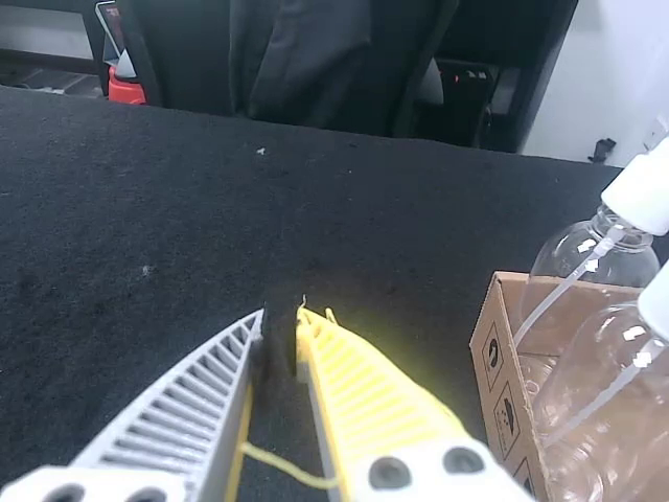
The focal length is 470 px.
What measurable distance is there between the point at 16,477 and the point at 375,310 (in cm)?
17.9

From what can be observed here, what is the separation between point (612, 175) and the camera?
0.392 m

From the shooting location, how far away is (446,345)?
0.249 metres

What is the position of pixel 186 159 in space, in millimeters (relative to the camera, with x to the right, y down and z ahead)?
(-108, -68, 379)

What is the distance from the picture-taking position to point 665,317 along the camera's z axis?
5.14 inches

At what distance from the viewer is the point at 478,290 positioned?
0.281 meters

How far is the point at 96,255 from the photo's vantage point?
11.36 inches

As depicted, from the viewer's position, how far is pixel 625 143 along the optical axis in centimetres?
150.5

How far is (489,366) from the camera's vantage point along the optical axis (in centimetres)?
21.4

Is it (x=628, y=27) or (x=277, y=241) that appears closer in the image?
(x=277, y=241)

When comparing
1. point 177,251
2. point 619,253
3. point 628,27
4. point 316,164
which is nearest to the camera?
point 619,253

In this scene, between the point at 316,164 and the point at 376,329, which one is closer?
the point at 376,329

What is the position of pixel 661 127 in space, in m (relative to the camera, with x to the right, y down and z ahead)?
(0.961, -0.334, 1.344)

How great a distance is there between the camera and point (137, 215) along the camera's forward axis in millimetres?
320

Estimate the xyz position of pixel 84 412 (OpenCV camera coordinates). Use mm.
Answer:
(-105, 74, 210)

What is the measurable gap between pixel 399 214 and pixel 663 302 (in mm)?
211

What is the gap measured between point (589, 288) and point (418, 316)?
4.29 inches

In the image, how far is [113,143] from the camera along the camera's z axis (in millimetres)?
391

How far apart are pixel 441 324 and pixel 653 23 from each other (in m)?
1.503

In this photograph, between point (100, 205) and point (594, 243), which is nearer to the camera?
point (594, 243)

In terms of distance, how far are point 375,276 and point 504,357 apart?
4.04 inches

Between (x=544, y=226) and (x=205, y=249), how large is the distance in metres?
0.232

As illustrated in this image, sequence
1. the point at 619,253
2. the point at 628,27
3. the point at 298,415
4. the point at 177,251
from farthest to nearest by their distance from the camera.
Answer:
the point at 628,27, the point at 177,251, the point at 298,415, the point at 619,253
